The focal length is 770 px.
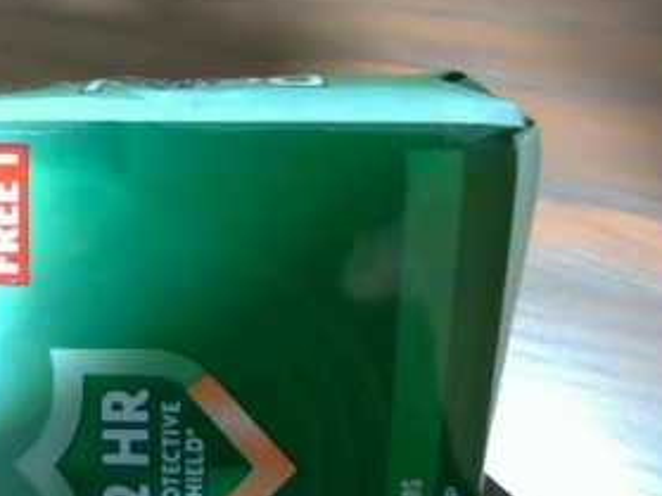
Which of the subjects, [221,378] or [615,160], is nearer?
[221,378]

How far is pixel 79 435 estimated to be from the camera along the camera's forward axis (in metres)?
0.064

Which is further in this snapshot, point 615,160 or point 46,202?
point 615,160

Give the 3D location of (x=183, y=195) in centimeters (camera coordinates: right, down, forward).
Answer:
(-1.2, -0.4, 5.9)

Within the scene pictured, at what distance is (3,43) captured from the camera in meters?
0.291

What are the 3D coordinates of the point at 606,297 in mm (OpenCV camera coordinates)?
(65, 12, 202)

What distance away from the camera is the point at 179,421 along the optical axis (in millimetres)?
65

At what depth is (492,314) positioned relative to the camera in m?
0.066

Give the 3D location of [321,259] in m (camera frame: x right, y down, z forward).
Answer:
(-0.001, 0.001, 0.062)

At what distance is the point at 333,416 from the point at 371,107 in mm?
25

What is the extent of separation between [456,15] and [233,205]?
0.553 feet

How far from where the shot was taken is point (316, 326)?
0.208 feet

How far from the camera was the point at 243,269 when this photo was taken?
0.062 metres

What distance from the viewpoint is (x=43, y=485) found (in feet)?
0.214

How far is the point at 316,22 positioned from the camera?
23.0 centimetres

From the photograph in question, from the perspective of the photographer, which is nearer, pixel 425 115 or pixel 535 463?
pixel 425 115

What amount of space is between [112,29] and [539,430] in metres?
0.188

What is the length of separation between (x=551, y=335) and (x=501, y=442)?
0.032m

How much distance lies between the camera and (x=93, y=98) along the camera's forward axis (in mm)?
60

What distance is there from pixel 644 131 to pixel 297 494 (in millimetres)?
157
